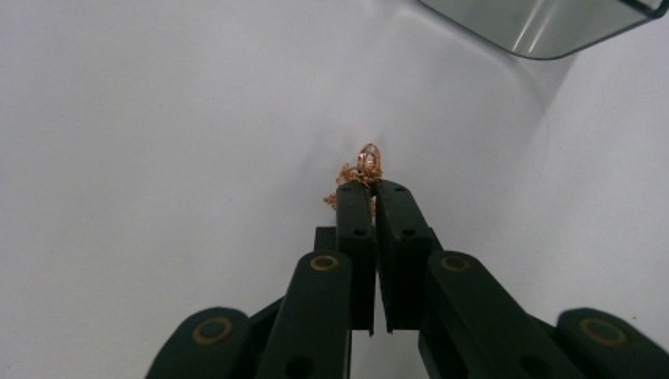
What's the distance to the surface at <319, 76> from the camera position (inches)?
4.6 inches.
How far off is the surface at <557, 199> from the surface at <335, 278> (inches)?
3.9 inches.
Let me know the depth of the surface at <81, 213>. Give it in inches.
4.7 inches.
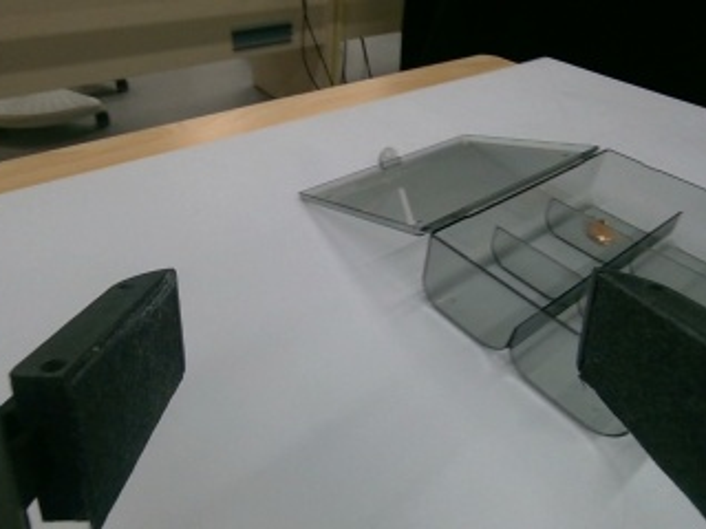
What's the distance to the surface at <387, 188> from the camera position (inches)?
14.1 inches.
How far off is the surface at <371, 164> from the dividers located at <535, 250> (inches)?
6.3 inches.
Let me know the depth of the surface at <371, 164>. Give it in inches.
15.5 inches.
